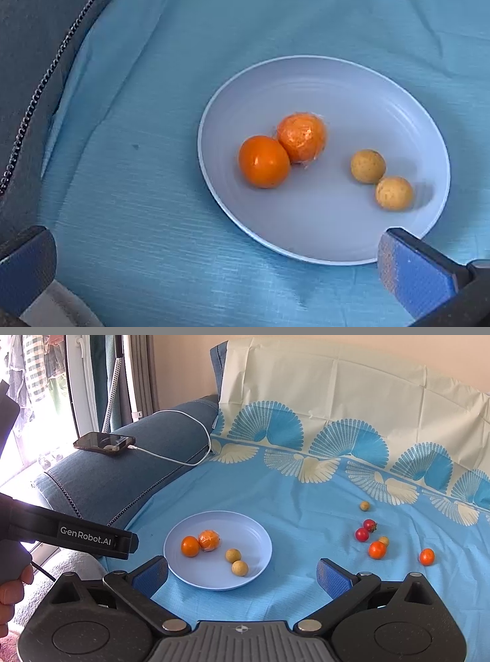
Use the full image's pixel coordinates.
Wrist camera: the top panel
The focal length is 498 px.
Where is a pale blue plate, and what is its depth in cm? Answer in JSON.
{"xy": [394, 102], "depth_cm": 41.0}
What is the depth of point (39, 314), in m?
0.27
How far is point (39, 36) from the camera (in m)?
0.37
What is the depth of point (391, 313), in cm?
30.0
